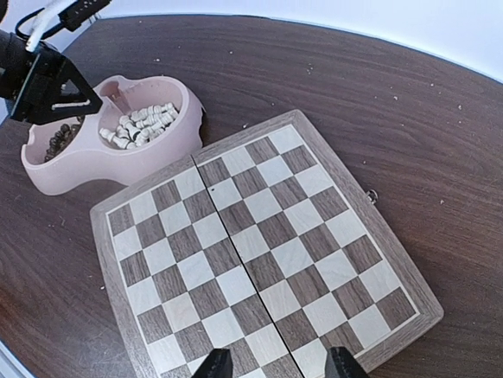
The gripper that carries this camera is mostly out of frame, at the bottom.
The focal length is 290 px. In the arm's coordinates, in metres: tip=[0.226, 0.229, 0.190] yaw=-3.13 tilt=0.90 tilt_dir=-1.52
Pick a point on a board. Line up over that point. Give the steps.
Board: at (251, 248)
Where the gripper would land: (289, 353)
Error right in the picture ≈ -0.034 m
Error up in the picture ≈ 0.097 m
Picture right, in the arm's axes = (cos(yaw), sin(yaw)) = (cos(-3.13), sin(-3.13)) = (-1.000, -0.012)
Picture up, in the arm's axes = (-sin(yaw), cos(yaw)) = (0.012, -1.000)
Move = error right · picture right + error up · picture up = -0.034 · (-1.000, -0.012) + 0.097 · (0.012, -1.000) = (0.035, -0.097) m
Target = tip + move = (0.226, 0.229) + (0.035, -0.097) = (0.261, 0.132) m
Length of the move = √(0.035² + (-0.097)²) = 0.103 m
Lined up already (within 0.02 m)? 0.103 ≥ 0.02, so no
